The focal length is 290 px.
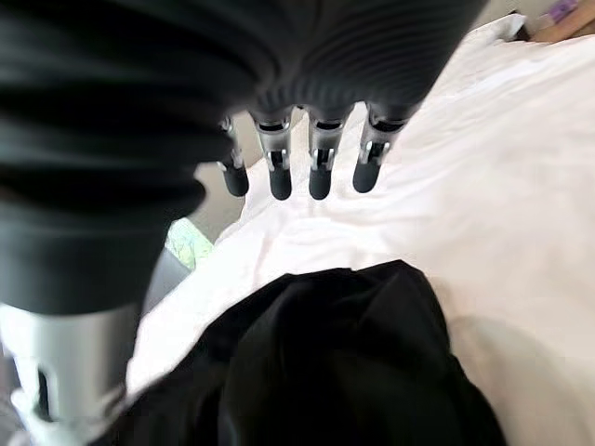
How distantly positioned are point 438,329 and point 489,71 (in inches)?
22.10

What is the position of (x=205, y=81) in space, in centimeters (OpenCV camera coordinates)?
(-1.5, -3.0, 5.7)

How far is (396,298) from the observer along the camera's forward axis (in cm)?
14.3

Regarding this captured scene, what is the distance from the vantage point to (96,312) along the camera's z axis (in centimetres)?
8.2

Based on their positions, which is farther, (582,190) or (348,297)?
(582,190)

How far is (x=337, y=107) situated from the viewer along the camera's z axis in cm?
10.4

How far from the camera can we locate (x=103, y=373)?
0.097 meters

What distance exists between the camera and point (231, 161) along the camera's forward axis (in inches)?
6.45

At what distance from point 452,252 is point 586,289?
88mm

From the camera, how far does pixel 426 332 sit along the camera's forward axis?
13.3 cm

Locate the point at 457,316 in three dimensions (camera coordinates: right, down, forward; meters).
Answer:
(0.118, 0.054, 0.200)

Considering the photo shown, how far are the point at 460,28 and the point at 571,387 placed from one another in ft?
0.564

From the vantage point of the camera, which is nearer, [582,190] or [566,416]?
[566,416]

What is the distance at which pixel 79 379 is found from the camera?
94 mm

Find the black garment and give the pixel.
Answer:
[325,371]

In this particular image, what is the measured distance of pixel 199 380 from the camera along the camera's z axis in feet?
0.401
